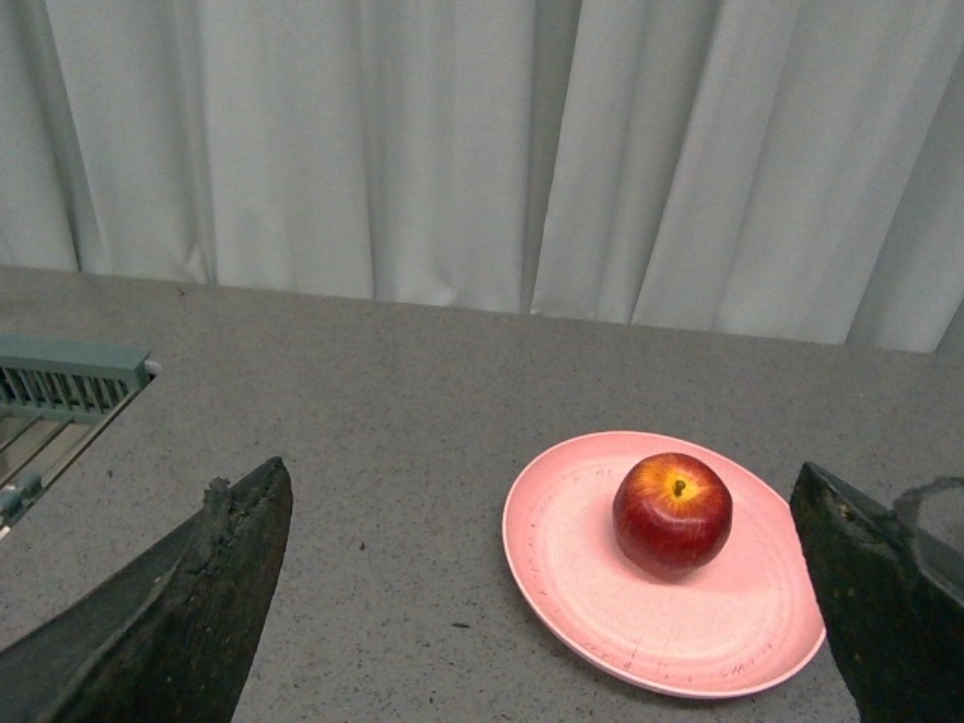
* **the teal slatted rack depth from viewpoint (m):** 0.650
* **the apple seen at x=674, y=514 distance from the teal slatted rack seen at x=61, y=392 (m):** 0.643
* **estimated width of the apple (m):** 0.075
